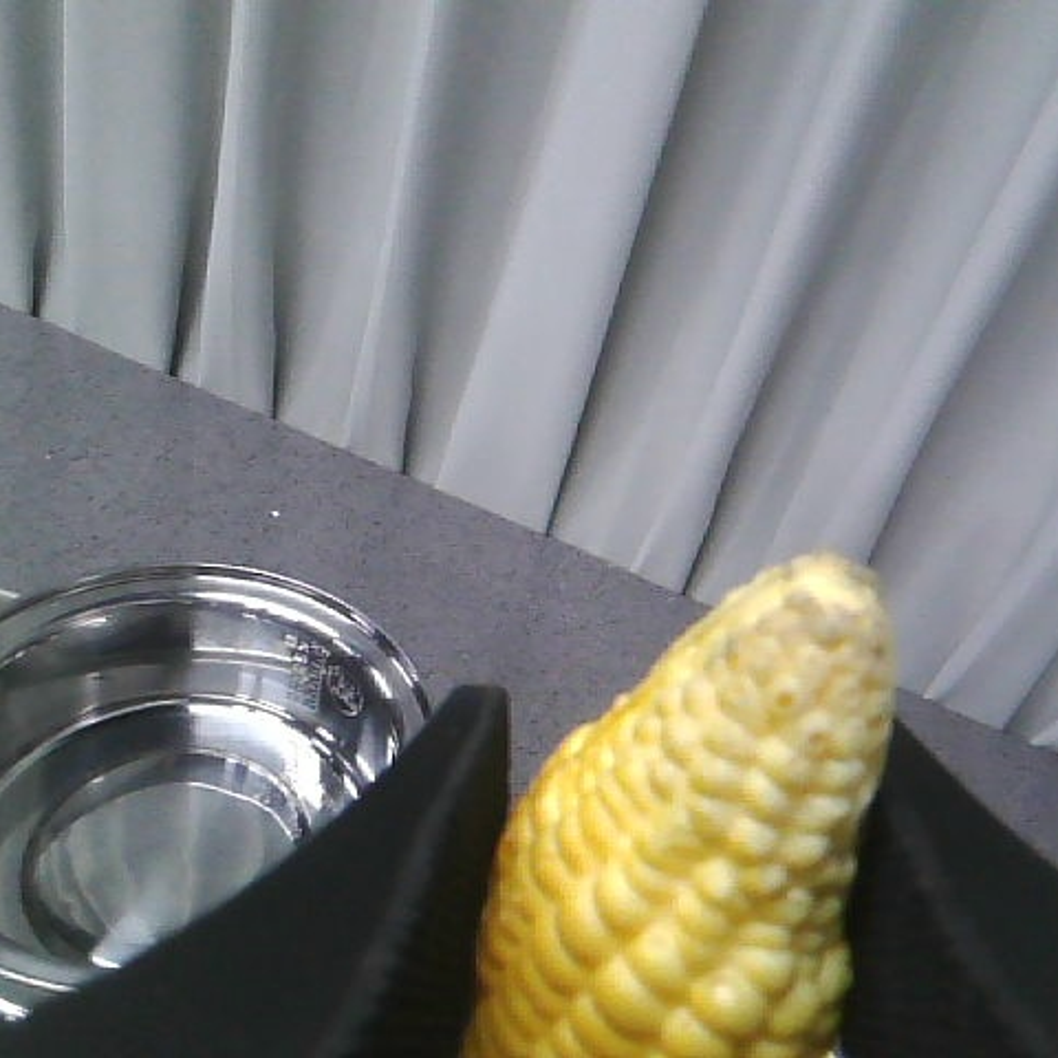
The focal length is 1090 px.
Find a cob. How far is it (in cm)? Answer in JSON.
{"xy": [675, 869], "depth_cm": 9.0}
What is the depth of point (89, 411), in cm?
85.6
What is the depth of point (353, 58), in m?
0.75
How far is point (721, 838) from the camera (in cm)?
9.0
